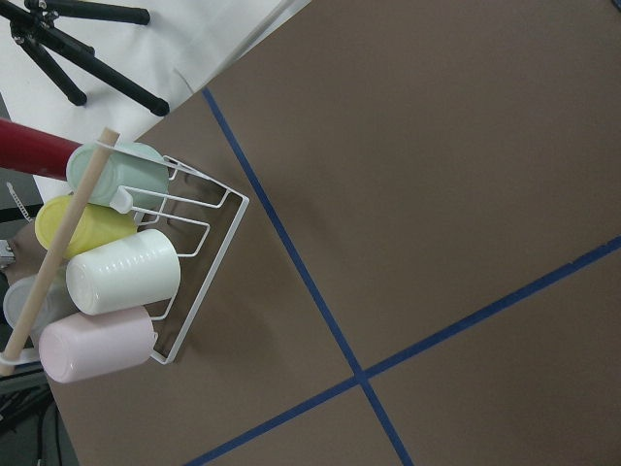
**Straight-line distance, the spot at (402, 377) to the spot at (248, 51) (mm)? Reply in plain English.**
About 414 mm.

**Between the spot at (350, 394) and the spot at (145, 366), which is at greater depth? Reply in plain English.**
The spot at (145, 366), I'd say.

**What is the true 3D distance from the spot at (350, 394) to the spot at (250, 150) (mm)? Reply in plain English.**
Somewhere around 299 mm.

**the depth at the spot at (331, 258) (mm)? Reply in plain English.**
Close to 497 mm.

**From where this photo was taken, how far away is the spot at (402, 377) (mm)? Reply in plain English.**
465 mm.

